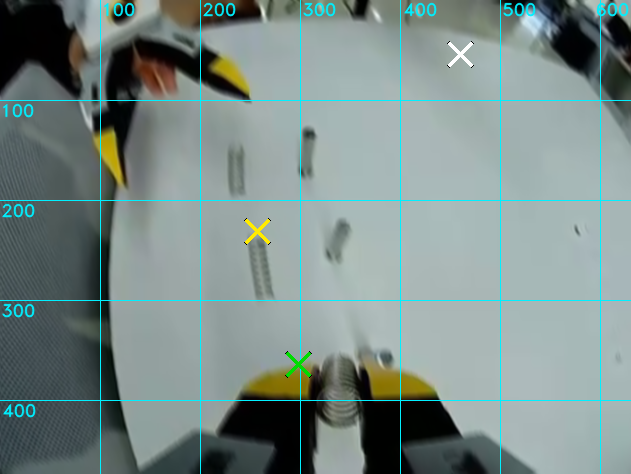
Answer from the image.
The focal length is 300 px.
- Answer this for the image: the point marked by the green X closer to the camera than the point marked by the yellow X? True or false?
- True
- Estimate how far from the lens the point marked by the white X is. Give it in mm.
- Approximately 448 mm
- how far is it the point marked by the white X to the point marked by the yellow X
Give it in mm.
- Approximately 512 mm
